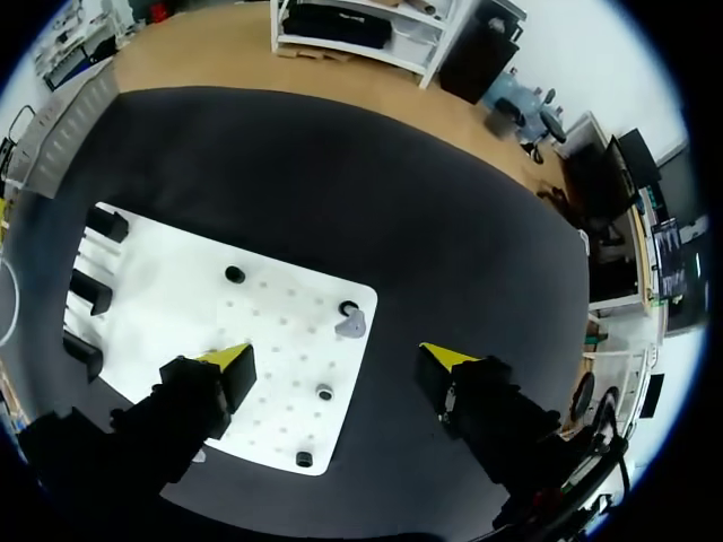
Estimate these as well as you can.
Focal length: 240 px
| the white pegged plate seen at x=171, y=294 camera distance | 143 mm |
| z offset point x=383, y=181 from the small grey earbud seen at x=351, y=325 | 69 mm |
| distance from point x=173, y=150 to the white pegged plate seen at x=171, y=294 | 146 mm |
